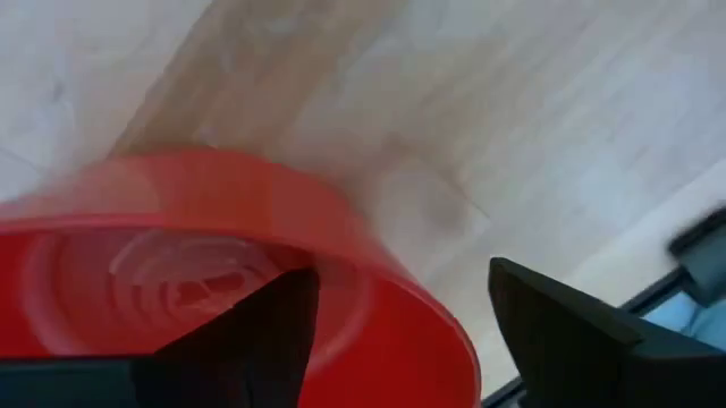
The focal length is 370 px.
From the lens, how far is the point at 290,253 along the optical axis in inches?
3.86

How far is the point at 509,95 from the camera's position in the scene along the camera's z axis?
8.9 cm

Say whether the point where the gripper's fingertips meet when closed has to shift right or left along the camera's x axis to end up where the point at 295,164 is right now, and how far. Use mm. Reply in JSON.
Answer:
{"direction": "left", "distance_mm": 27}

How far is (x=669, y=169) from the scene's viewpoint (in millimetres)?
115

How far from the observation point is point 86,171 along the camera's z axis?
0.07 m

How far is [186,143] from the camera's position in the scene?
79 millimetres

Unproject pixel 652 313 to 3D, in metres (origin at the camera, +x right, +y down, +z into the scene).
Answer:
(0.124, 0.046, 0.157)

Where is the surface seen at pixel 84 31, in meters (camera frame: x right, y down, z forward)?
(-0.050, -0.031, 0.064)

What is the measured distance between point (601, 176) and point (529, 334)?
2.27 inches

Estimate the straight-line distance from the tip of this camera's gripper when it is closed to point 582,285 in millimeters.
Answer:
80

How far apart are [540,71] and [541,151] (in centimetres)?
2.2

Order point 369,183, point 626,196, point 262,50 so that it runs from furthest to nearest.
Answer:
point 626,196, point 369,183, point 262,50

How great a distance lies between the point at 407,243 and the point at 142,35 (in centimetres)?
8.0

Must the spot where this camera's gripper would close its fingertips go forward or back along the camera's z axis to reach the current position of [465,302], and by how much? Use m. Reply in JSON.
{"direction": "forward", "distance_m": 0.021}

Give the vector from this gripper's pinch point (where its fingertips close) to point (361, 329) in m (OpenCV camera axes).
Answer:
(-0.012, 0.019, 0.007)

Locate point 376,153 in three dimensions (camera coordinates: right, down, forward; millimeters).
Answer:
(2, -13, 90)

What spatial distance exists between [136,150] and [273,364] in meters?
0.05

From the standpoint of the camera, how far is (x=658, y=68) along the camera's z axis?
0.09m

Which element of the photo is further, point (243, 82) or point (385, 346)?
point (385, 346)

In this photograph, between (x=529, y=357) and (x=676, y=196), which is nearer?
(x=529, y=357)

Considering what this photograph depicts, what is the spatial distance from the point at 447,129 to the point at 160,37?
0.209 ft

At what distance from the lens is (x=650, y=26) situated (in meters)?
0.09

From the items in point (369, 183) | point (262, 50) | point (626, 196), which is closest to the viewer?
point (262, 50)

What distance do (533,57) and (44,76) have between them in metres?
0.10

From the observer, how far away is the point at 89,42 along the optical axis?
0.07m

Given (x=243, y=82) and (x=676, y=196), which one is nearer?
(x=243, y=82)

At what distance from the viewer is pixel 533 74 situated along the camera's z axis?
3.42 inches
